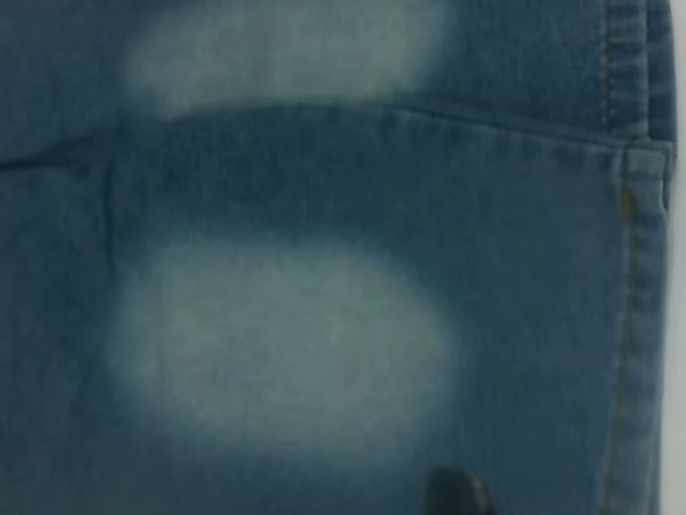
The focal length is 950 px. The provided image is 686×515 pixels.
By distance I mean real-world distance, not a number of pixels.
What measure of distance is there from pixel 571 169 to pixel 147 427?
0.215 meters

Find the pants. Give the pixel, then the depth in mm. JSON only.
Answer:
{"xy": [277, 350], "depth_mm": 416}

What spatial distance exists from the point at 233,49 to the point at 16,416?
0.663 feet

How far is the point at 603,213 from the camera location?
1.276 ft

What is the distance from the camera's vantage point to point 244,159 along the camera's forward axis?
1.445 feet

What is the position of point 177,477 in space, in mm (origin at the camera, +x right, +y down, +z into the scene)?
(-72, 96, 415)

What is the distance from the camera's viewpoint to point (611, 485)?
0.366 metres

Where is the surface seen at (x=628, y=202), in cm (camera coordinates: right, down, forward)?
(11.5, -2.2, 38.7)

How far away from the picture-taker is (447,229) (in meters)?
0.407

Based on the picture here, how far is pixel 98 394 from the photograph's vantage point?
1.433 feet

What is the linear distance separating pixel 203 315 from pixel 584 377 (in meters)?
0.169

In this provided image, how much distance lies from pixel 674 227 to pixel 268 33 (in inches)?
8.20

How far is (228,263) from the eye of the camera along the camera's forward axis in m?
0.433

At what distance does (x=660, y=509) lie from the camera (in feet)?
1.207

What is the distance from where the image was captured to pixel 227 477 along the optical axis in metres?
0.407
